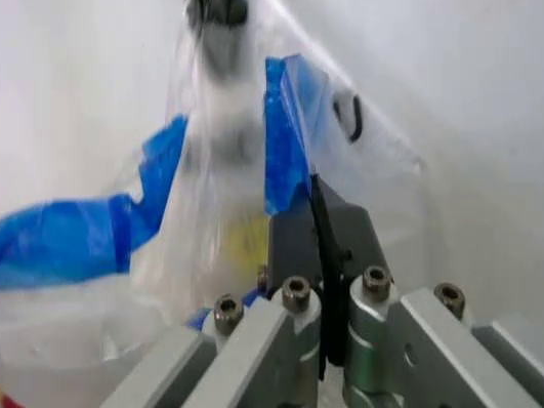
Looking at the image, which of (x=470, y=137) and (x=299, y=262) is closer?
(x=299, y=262)

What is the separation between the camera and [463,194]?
1.062 feet

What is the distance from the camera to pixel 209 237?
0.389 meters

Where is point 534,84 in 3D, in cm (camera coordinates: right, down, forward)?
(22.2, -7.6, 27.3)

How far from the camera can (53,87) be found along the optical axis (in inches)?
17.86

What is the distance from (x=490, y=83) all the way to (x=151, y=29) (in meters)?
0.347

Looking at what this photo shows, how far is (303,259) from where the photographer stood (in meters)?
0.102

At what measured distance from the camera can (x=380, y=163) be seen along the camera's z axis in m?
0.290

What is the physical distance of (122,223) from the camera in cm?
25.1

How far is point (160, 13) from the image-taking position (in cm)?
36.3

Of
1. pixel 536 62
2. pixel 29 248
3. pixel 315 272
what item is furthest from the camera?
pixel 536 62

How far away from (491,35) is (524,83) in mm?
43

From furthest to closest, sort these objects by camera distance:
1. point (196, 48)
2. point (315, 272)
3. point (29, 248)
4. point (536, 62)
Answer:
point (196, 48) > point (536, 62) > point (29, 248) > point (315, 272)

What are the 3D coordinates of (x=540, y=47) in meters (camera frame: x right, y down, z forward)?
(0.219, -0.095, 0.263)

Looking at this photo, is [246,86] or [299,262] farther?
[246,86]

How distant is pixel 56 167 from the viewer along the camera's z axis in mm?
511

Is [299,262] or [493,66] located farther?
[493,66]

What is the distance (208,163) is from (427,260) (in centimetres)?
23.0

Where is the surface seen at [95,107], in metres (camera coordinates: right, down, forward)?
(-0.235, -0.097, 0.442)

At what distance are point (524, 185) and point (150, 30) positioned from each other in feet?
1.322

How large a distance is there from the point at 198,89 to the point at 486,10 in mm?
266

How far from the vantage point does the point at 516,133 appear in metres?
0.291

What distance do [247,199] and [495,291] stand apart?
272mm
